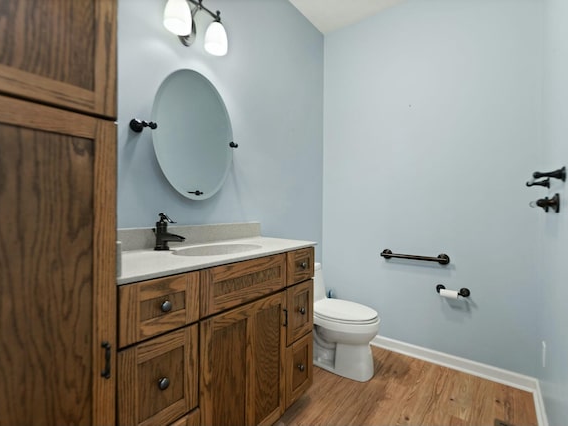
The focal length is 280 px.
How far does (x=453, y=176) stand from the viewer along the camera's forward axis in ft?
6.35

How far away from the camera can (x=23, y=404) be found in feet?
1.99

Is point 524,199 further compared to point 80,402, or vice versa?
point 524,199

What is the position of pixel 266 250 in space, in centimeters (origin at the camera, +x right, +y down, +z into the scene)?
(-8, 18, 129)

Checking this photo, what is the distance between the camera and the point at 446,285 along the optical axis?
1.96 m

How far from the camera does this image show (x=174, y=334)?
35.4 inches

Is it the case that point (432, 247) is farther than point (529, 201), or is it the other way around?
point (432, 247)

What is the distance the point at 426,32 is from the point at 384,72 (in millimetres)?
377

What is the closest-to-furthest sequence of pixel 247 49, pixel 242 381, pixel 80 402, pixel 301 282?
pixel 80 402 < pixel 242 381 < pixel 301 282 < pixel 247 49

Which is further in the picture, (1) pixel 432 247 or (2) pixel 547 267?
(1) pixel 432 247

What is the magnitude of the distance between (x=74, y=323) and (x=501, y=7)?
107 inches

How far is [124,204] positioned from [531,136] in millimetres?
2340

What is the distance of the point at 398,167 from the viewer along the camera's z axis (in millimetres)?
2166

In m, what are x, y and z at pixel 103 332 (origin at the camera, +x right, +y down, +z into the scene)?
(-0.46, 0.30, 0.73)

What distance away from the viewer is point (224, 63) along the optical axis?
1.70 m

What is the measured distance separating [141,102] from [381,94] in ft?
5.88

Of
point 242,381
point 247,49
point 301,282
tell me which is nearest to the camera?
point 242,381

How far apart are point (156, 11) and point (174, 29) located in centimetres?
11

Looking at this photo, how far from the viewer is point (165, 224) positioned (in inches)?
52.7

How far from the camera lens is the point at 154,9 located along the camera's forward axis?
1364 millimetres

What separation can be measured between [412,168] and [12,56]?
85.4 inches

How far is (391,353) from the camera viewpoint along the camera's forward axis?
215 centimetres

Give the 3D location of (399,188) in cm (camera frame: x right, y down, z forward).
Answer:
(93, -20, 216)
